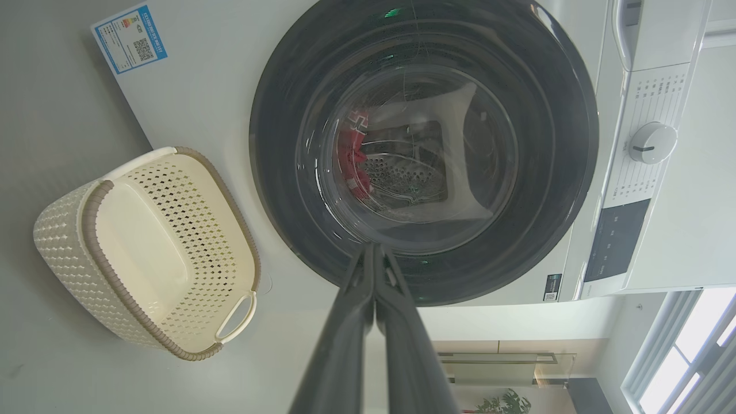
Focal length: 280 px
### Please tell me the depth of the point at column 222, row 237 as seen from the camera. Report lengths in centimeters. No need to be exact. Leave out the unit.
47

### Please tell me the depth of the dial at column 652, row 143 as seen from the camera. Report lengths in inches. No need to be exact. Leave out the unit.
13

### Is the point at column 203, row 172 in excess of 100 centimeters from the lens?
no

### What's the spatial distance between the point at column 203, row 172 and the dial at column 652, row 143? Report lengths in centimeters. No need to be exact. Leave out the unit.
61

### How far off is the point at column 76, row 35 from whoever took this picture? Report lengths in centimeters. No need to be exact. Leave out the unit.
34

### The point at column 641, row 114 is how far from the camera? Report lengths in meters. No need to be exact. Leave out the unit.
0.33

